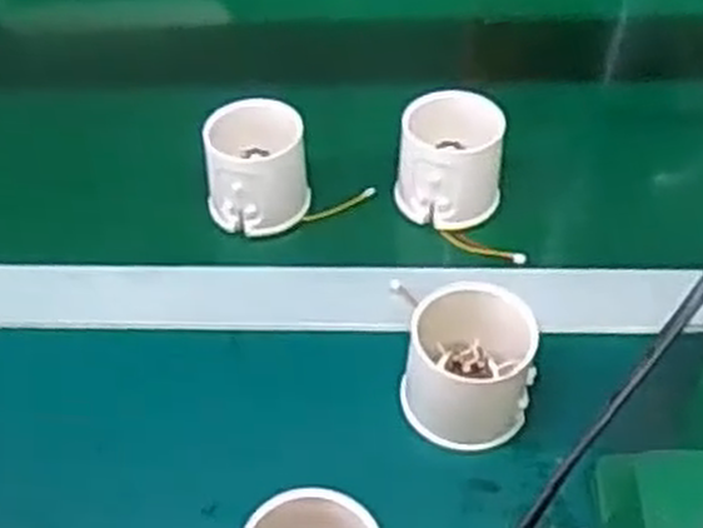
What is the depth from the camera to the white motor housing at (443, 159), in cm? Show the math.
Edges: (452, 89), (451, 230)
Physical span parallel to the image plane: about 7.5 cm
Span in pixels = sqrt((452 - 451)^2 + (230 - 89)^2) = 141 px
Focal length: about 1000 px
Depth = focal length * physical span / span in pixels = 1000 * 7.5 / 141 = 53.2 cm
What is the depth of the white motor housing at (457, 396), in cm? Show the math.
Edges: (469, 280), (469, 451)
Physical span parallel to the image plane: about 7.4 cm
Span in pixels = 451 - 280 = 171 px
Depth = focal length * physical span / span in pixels = 1000 * 7.4 / 171 = 43.3 cm
